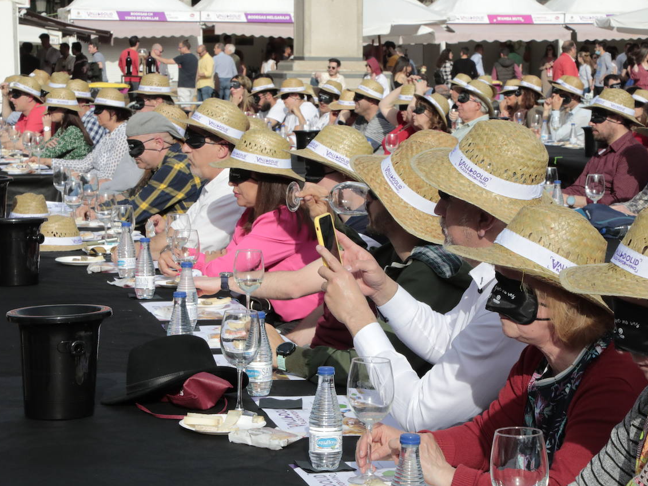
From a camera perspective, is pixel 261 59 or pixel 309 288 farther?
pixel 261 59

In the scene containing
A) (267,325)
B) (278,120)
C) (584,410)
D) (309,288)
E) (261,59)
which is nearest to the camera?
(584,410)

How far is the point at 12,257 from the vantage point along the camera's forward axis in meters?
4.41

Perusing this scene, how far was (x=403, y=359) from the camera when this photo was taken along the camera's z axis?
2763mm

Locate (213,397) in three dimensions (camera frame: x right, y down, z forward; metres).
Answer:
(-0.30, 0.42, 2.69)

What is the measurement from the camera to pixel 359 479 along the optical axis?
7.26ft

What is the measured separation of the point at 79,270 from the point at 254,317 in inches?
95.7

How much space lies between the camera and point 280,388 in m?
2.95

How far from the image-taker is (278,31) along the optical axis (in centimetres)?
2376

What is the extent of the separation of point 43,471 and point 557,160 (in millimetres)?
8041

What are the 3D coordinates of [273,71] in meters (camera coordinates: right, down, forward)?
(-0.88, -2.95, 16.97)

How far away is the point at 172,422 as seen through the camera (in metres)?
2.61

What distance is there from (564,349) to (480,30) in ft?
70.3

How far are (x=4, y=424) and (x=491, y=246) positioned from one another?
1.33 metres

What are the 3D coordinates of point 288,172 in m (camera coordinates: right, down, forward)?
(-0.17, -0.34, 4.75)

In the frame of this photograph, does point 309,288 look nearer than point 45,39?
Yes

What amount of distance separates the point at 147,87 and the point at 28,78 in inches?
91.8

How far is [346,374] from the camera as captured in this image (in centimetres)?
299

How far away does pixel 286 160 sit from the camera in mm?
4814

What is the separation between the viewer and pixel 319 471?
229 cm

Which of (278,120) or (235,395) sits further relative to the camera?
(278,120)

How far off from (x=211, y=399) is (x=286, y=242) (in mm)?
2003

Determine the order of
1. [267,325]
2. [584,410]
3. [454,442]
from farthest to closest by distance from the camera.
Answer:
[267,325]
[454,442]
[584,410]
